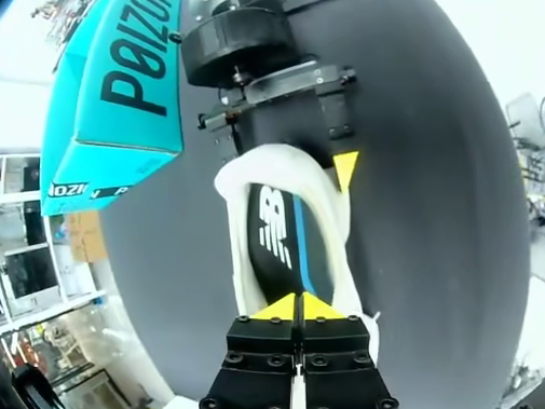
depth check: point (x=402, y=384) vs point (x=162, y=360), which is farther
Point (x=162, y=360).

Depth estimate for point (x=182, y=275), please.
302mm.

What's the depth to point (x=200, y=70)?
112mm.

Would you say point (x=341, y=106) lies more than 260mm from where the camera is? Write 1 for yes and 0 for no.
0

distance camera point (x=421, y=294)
184mm.

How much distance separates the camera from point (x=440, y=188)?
174mm.

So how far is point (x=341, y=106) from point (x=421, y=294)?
198mm.

